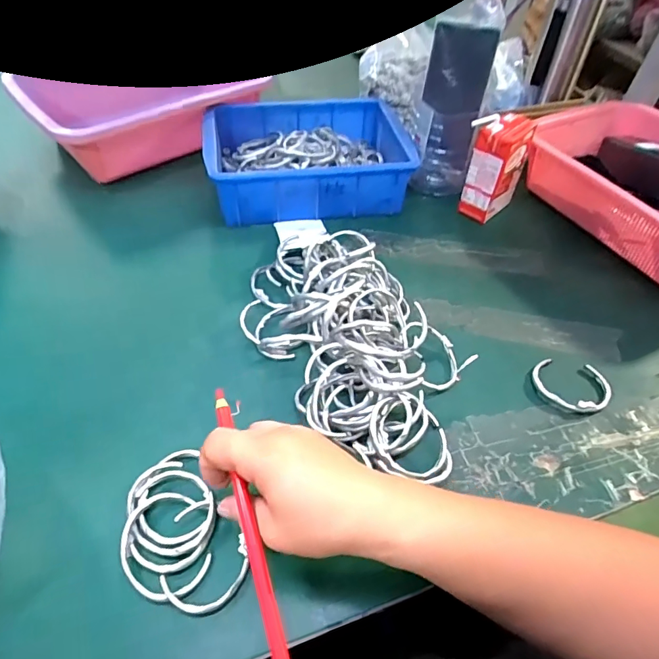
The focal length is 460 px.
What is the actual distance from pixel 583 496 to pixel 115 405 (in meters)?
0.389

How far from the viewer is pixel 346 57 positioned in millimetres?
747

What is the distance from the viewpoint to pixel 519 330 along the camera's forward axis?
460 millimetres

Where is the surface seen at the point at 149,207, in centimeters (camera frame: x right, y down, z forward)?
(-22.6, -15.3, 57.8)

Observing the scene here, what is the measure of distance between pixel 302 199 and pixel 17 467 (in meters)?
0.376

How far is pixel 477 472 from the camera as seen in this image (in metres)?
0.362

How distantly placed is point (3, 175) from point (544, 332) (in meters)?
0.687

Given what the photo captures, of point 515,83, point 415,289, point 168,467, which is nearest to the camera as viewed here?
point 168,467

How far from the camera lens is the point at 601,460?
0.371 m

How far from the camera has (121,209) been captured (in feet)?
1.885

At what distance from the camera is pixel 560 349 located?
444mm

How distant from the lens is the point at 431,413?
0.384 meters

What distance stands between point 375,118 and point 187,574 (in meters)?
0.578

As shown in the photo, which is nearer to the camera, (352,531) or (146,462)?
(352,531)

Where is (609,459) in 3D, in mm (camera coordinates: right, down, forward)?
(226, 105, 371)

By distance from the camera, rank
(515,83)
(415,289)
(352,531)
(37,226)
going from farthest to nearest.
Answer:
(515,83)
(37,226)
(415,289)
(352,531)

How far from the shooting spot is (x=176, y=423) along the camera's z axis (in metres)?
0.386

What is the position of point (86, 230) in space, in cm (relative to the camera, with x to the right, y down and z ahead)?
(-29.1, -11.9, 55.1)

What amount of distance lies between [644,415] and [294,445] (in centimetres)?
32.2

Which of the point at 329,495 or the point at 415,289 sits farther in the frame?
the point at 415,289

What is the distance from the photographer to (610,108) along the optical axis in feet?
2.028

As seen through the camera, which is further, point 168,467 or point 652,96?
point 652,96

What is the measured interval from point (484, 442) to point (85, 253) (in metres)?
0.472
